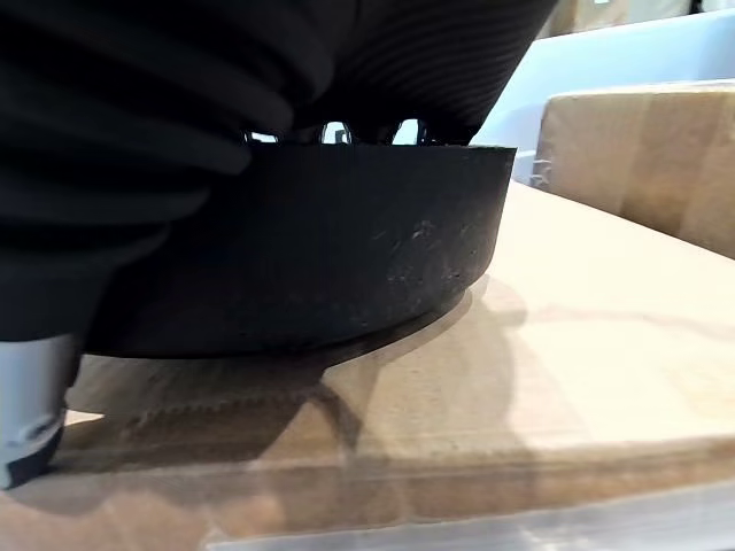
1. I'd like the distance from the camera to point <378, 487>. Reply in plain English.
Its depth is about 6.3 cm.
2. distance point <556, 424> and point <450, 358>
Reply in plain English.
That's roughly 2.5 cm.
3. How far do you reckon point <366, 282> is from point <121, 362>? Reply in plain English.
Roughly 6.4 cm.
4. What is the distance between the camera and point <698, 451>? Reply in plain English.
Point <698, 451> sits about 6.2 cm away.
